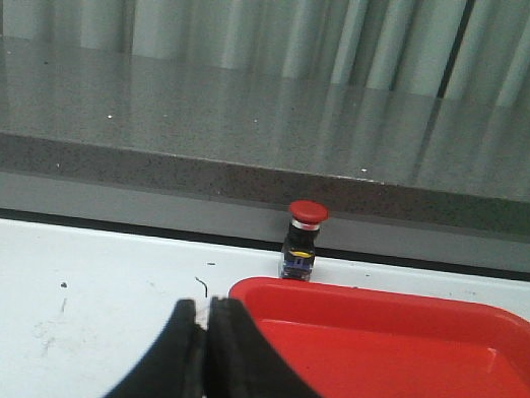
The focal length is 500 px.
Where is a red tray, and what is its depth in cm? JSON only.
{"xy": [432, 373], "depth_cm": 39.7}
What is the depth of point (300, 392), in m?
0.079
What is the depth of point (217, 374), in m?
0.100
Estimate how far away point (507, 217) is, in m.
0.528
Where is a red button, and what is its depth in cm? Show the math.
Pixel: (308, 212)
Endpoints: (290, 212), (327, 212)
Span in the image = 327 - 290 = 37 px
True span ≈ 3.5 cm
Depth = focal length * true span / span in the image = 500 * 3.5 / 37 = 47.3 cm
